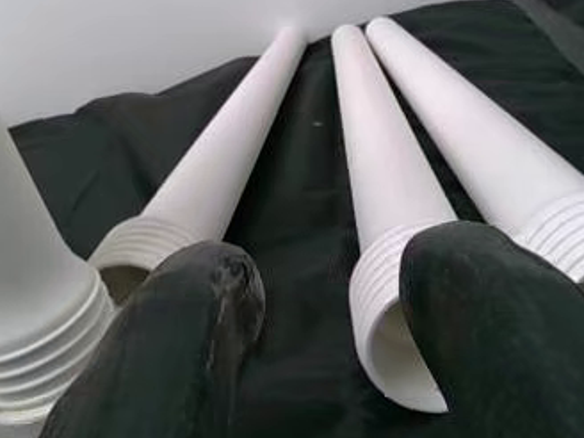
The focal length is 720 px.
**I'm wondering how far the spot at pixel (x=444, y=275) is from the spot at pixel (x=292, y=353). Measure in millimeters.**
My estimate is 168 millimeters.

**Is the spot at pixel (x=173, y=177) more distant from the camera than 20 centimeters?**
yes

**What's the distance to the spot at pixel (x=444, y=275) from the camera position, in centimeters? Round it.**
Approximately 9 centimeters.

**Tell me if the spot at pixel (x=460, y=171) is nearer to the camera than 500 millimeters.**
yes

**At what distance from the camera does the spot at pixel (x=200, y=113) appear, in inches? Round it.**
Depth: 21 inches.

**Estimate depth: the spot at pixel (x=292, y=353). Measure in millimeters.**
Depth: 249 millimeters.

